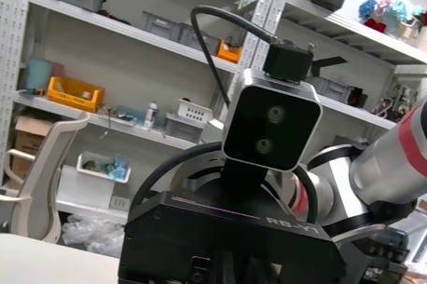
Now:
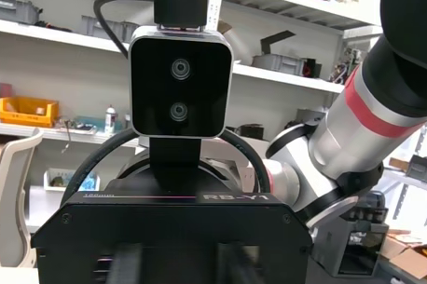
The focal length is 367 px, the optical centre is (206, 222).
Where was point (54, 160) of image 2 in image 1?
[90, 144]
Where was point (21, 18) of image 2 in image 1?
[86, 4]
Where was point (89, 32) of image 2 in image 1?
[147, 27]
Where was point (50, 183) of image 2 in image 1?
[83, 166]
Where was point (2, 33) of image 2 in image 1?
[65, 16]
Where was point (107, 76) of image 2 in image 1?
[156, 72]
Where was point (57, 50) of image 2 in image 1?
[113, 40]
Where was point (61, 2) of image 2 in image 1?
out of view
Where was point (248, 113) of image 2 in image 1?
hidden
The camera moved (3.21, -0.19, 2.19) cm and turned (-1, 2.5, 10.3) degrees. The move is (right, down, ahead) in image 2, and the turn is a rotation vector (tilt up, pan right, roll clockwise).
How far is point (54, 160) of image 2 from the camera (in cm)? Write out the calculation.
Match in image 1: (90, 144)
Lens distortion: small
Corrected for the turn = (90, 144) rotated by (1, -2.5, -10.3) degrees = (59, 160)
Parallax in x = 59 - 54 = 5 px, too small to triangulate
Estimated depth ≈ 275.1 cm
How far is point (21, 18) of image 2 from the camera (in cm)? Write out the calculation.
Match in image 1: (86, 4)
Lens distortion: small
Corrected for the turn = (86, 4) rotated by (1, -2.5, -10.3) degrees = (28, 19)
Parallax in x = 28 - 21 = 7 px, too small to triangulate
Estimated depth ≈ 213.0 cm
